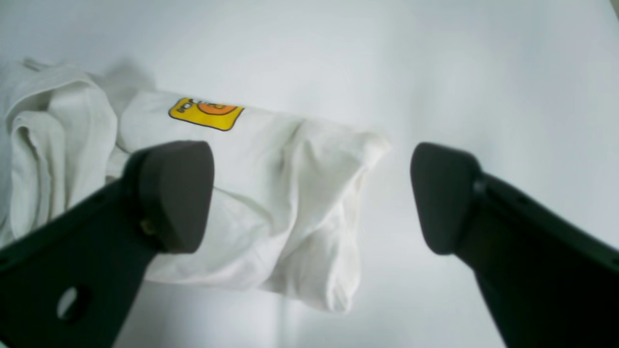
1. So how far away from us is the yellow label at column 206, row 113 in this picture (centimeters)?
29.9 cm.
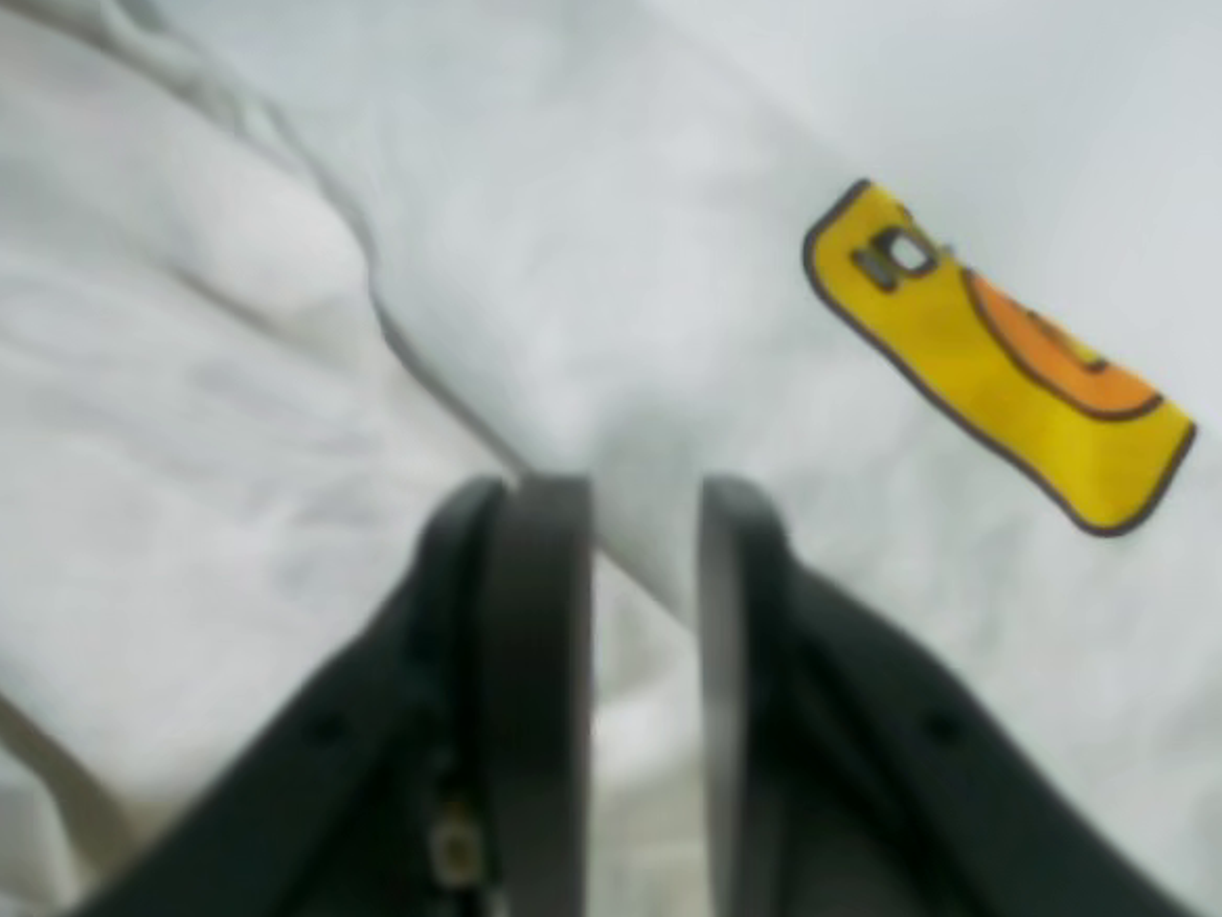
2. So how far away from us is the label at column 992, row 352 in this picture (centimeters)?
21.2 cm.
